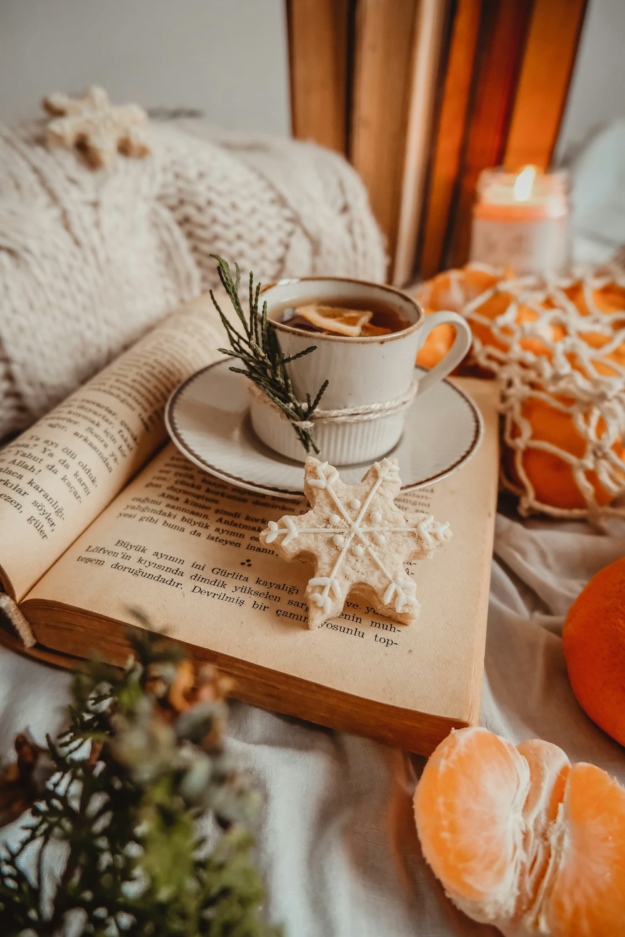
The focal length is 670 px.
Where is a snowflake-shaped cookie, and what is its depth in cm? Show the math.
Pixel: (356, 541)
Opposite edges: (304, 489), (418, 601)
Apparent size = √((418 − 304)² + (601 − 489)²) = 160 px
Actual size ≈ 5.2 cm
Distance = focal length × actual size / apparent size = 670 × 5.2 / 160 = 21.8 cm
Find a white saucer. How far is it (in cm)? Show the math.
Pixel: (269, 472)
Opposite edges: (168, 427), (480, 441)
Apparent size = √((480 − 168)² + (441 − 427)²) = 312 px
Actual size ≈ 12.6 cm
Distance = focal length × actual size / apparent size = 670 × 12.6 / 312 = 27.1 cm
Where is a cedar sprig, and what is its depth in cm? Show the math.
Pixel: (264, 353)
Opposite edges: (211, 254), (317, 451)
Apparent size = √((317 − 211)² + (451 − 254)²) = 224 px
Actual size ≈ 8.0 cm
Distance = focal length × actual size / apparent size = 670 × 8.0 / 224 = 23.9 cm
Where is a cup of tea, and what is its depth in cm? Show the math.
Pixel: (349, 363)
Opposite edges: (288, 457), (402, 292)
Apparent size = √((402 − 288)² + (457 − 292)²) = 201 px
Actual size ≈ 7.6 cm
Distance = focal length × actual size / apparent size = 670 × 7.6 / 201 = 25.3 cm
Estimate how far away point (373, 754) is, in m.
0.207
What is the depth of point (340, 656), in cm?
20.3
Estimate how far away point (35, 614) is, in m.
0.223
